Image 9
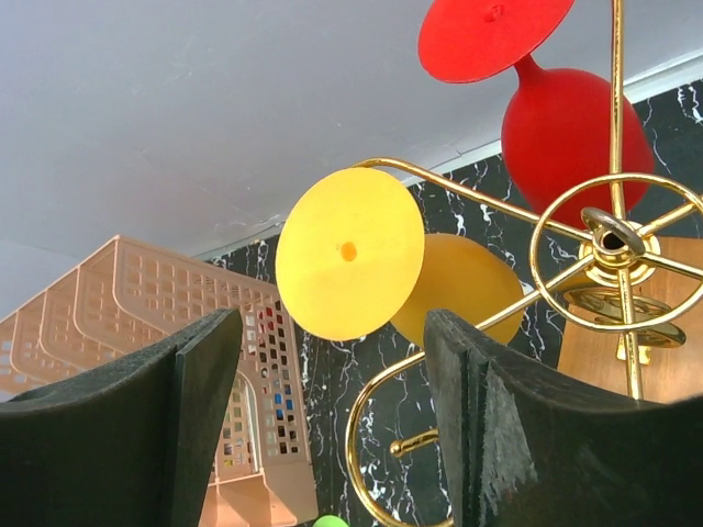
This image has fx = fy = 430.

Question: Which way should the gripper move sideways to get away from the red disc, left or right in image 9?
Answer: Left.

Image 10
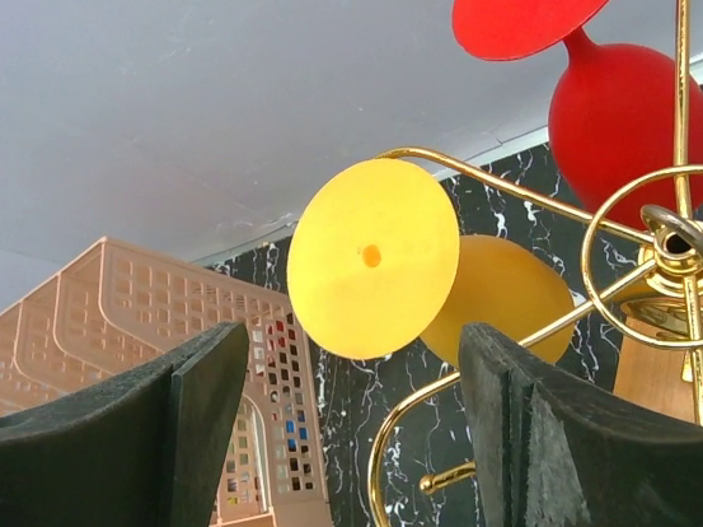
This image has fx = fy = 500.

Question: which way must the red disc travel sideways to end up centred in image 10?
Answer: Left.

